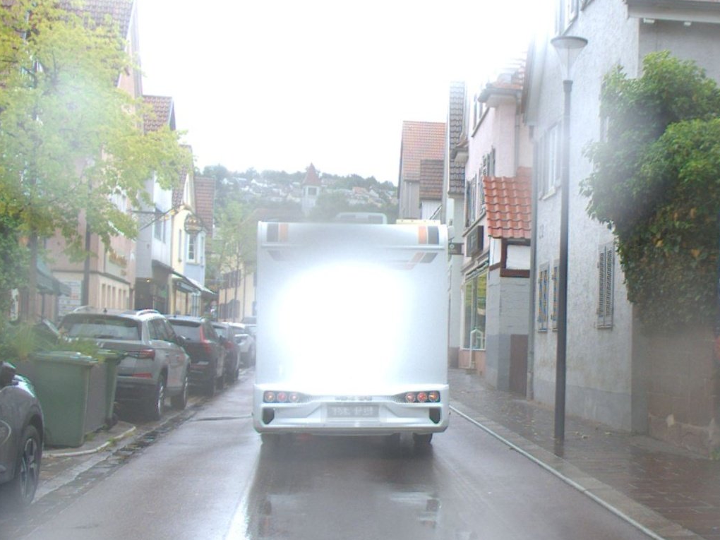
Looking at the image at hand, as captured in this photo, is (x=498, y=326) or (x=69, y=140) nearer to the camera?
(x=69, y=140)

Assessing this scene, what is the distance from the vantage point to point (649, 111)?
13527mm

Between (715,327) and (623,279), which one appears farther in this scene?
(623,279)

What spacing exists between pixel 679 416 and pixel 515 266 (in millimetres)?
13948

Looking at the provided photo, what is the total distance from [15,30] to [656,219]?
330 inches

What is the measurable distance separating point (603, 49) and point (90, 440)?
9811mm

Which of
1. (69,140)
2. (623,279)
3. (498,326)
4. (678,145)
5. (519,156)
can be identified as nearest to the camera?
(678,145)

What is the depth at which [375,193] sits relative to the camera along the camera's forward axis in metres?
12.9

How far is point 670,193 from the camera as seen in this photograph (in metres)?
12.9

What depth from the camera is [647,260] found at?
14215 millimetres

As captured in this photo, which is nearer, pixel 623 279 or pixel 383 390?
pixel 383 390

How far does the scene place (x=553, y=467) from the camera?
474 inches

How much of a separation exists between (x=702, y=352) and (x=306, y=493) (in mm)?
4914

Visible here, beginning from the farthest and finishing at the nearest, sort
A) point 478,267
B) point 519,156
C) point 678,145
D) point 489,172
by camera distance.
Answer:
point 478,267 → point 489,172 → point 519,156 → point 678,145

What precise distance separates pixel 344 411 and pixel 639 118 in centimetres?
489

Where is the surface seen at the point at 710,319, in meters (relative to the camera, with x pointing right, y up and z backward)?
(4.02, -0.54, -12.79)

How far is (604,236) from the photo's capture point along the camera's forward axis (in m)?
17.7

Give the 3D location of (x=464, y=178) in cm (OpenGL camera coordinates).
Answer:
(411, 340, -4461)

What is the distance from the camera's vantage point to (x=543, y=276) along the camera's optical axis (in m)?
22.4

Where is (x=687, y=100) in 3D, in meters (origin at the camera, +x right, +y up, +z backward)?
(3.89, 1.93, -13.37)

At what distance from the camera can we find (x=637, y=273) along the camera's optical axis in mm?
14836

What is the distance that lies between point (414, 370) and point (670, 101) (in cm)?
439

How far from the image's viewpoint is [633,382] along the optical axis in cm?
1585
